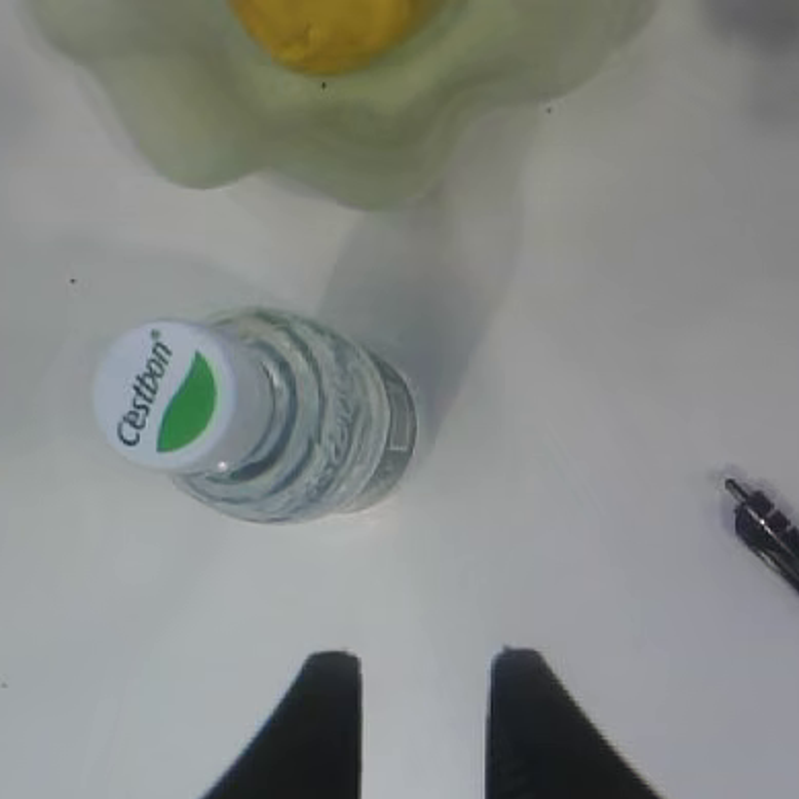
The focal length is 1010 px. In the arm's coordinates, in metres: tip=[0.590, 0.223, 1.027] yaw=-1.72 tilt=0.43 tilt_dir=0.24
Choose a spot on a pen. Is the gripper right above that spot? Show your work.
Pen: at (765, 528)
Spot straight below the gripper: (532, 567)
Offset right in the picture ≈ 0.080 m
Offset up in the picture ≈ 0.016 m
Picture right, in the arm's axes = (cos(yaw), sin(yaw)) = (cos(-1.72), sin(-1.72)) = (-0.149, -0.989)
Picture up, in the arm's axes = (-sin(yaw), cos(yaw)) = (0.989, -0.149)
Move = offset right × picture right + offset up × picture up = 0.080 × (-0.149, -0.989) + 0.016 × (0.989, -0.149) = (0.004, -0.082) m
Target = tip + move = (0.590, 0.223) + (0.004, -0.082) = (0.594, 0.141) m
Distance to move = √(0.004² + (-0.082)²) = 0.082 m
Lined up (within 0.02 m)? 0.082 ≥ 0.02, so no
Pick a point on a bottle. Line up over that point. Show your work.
Bottle: at (272, 420)
Spot straight below the gripper: (532, 567)
Offset right in the picture ≈ -0.049 m
Offset up in the picture ≈ 0.043 m
Picture right, in the arm's axes = (cos(yaw), sin(yaw)) = (cos(-1.72), sin(-1.72)) = (-0.149, -0.989)
Picture up, in the arm's axes = (-sin(yaw), cos(yaw)) = (0.989, -0.149)
Move = offset right × picture right + offset up × picture up = -0.049 × (-0.149, -0.989) + 0.043 × (0.989, -0.149) = (0.050, 0.042) m
Target = tip + move = (0.590, 0.223) + (0.050, 0.042) = (0.640, 0.265) m
Distance to move = √(0.050² + 0.042²) = 0.065 m
Lined up to begin with (within 0.02 m)? 0.065 ≥ 0.02, so no
